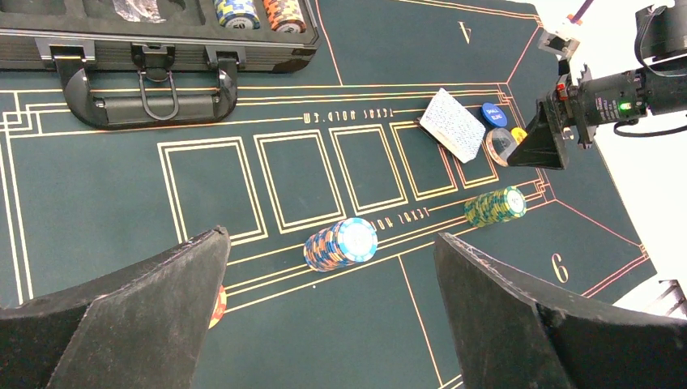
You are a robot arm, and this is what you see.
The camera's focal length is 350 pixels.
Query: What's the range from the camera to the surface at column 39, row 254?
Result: ~259 mm.
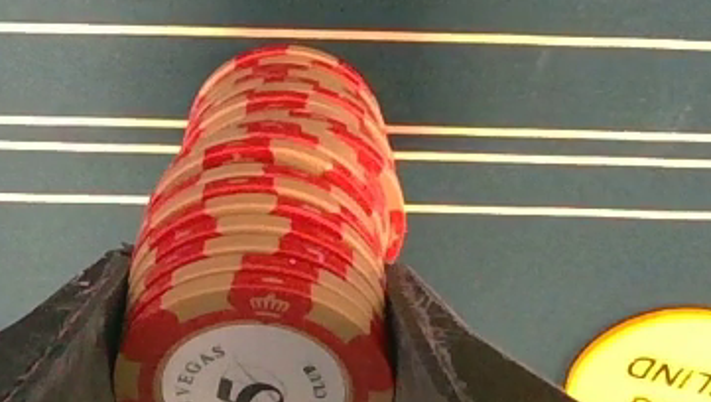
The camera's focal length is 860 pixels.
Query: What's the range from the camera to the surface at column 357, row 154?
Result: ~141 mm.
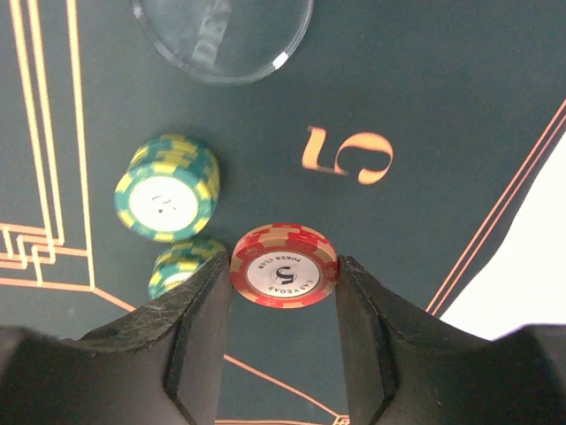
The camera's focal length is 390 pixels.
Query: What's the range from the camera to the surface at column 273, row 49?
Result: ~147 mm.
